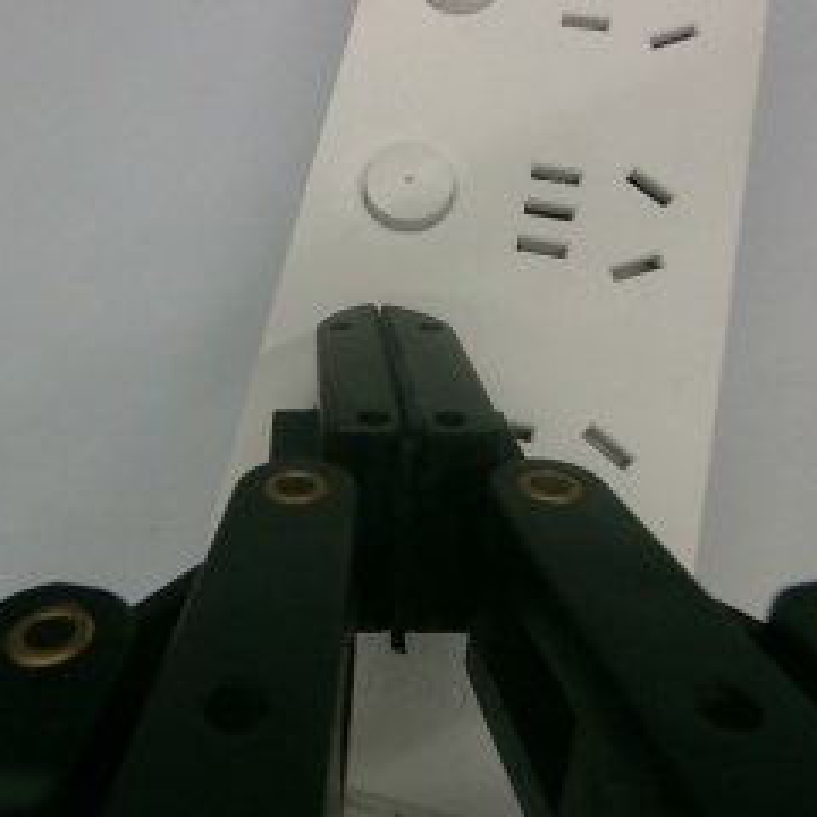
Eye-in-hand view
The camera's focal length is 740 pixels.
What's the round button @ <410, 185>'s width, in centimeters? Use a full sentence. The real width of the round button @ <410, 185> is roughly 1.4cm.
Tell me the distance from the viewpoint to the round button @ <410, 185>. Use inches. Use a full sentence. The round button @ <410, 185> sits 4.6in from the camera.
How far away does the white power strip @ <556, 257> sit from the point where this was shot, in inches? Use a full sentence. The camera is separated from the white power strip @ <556, 257> by 4.4in.
